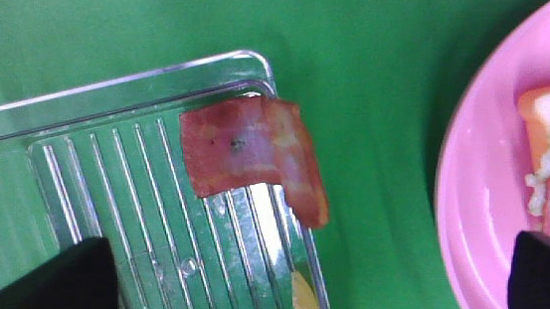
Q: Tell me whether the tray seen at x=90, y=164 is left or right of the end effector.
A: Left
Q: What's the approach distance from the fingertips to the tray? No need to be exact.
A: 119 millimeters
